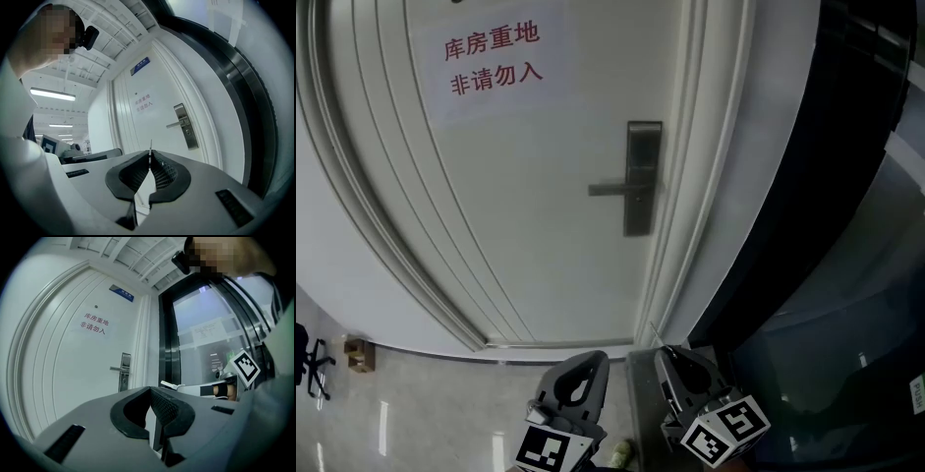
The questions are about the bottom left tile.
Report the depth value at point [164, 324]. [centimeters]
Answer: It's 83.6 centimeters away.
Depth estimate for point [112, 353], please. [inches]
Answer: Roughly 18.1 inches from the viewpoint.
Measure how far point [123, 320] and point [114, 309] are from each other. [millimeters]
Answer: I get 133 millimeters.
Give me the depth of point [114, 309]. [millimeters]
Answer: It's 512 millimeters away.
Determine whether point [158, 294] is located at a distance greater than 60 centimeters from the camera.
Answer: yep
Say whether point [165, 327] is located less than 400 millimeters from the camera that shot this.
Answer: nope
